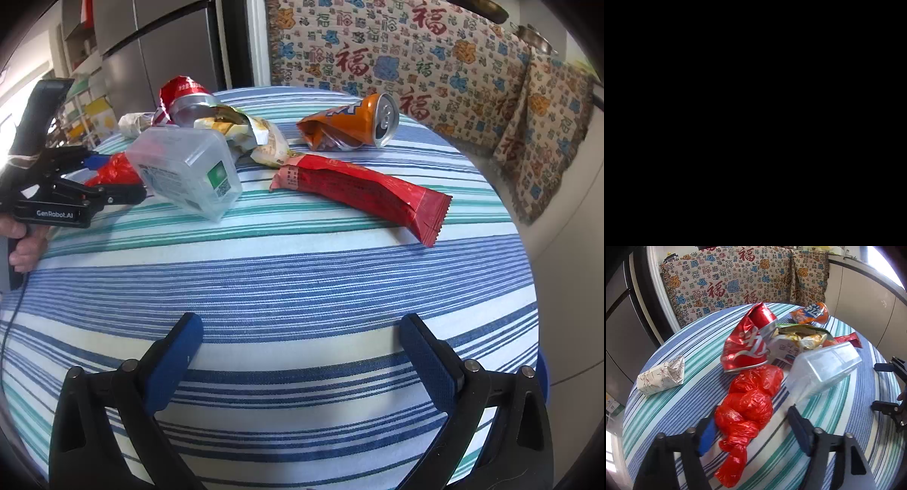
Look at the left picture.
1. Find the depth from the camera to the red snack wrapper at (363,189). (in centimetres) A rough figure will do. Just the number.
13
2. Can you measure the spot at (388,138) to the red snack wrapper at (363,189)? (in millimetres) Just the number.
97
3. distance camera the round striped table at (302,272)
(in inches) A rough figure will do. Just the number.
5
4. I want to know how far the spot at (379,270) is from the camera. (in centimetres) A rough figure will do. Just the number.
12
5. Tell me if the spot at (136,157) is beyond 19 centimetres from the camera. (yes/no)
No.
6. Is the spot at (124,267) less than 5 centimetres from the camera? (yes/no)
No.
